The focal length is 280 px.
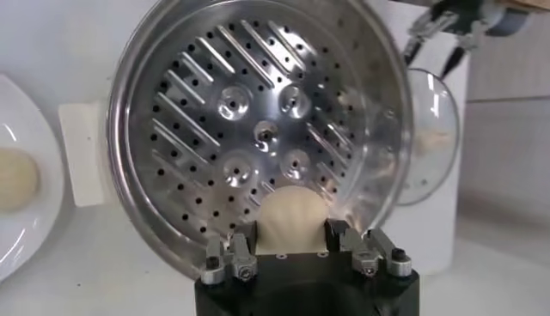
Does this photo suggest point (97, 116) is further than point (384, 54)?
No

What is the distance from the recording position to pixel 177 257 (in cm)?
23.8

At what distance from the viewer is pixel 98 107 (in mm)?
218

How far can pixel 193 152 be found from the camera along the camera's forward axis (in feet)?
0.975

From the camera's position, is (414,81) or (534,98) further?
(534,98)

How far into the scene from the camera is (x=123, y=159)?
0.222 m

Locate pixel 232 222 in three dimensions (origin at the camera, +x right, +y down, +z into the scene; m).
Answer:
(-0.052, 0.068, 0.325)

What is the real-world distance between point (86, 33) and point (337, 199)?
39.4 centimetres

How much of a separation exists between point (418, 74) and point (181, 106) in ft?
1.601

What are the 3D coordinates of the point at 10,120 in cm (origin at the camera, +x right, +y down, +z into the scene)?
(-32.5, -5.2, 34.1)

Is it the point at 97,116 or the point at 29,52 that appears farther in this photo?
the point at 29,52

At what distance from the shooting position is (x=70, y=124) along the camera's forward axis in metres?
0.217

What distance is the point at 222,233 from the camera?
322mm

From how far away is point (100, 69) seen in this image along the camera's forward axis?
0.378 meters

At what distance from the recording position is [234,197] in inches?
12.69

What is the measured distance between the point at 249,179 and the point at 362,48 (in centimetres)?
19.7

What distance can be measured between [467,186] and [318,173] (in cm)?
78.8

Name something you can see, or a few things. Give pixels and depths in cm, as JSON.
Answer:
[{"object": "perforated tray", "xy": [259, 130], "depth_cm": 32.0}]
